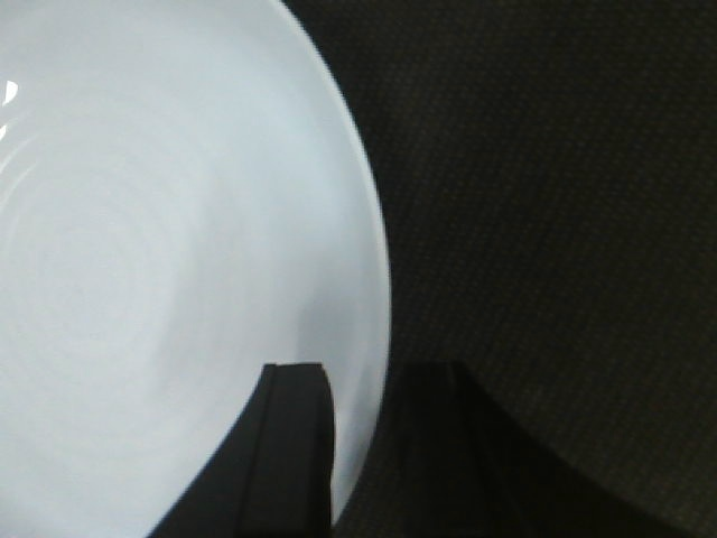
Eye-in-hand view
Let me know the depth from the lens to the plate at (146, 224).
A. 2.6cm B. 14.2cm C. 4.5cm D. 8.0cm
B
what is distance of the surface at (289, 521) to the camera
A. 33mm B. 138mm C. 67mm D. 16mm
C
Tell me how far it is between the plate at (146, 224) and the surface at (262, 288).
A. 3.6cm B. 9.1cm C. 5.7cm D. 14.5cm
A
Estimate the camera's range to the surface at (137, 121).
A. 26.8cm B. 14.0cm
B
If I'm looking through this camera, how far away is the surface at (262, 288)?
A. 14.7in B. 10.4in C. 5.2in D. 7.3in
C
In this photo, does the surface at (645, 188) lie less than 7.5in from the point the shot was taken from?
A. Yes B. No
A
